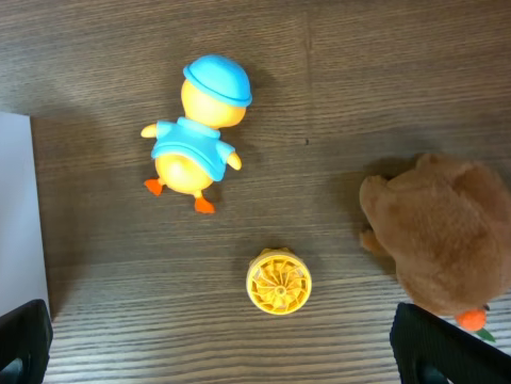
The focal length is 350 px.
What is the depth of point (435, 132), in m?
0.278
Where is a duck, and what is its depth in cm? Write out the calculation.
Position in the image: (192, 156)
Opposite edges: (168, 188), (240, 66)
Apparent size = √((240 − 168)² + (188 − 66)²) = 142 px
Actual size ≈ 10.3 cm
Distance from the camera = focal length × actual size ÷ apparent size = 350 × 10.3 ÷ 142 = 25.4 cm
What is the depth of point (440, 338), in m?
0.074
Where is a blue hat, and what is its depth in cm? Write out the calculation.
Position in the image: (216, 75)
Opposite edges: (192, 62), (250, 93)
Apparent size = √((250 − 192)² + (93 − 62)²) = 66 px
Actual size ≈ 4.7 cm
Distance from the camera = focal length × actual size ÷ apparent size = 350 × 4.7 ÷ 66 = 24.9 cm
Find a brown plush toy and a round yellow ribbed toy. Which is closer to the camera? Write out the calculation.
Brown plush toy: at (441, 211), depth ≈ 20.6 cm
Round yellow ribbed toy: at (280, 277), depth ≈ 26.9 cm
Comparison: 20.6 < 26.9
Closer to the camera: brown plush toy
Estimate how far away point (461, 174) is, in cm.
21.6
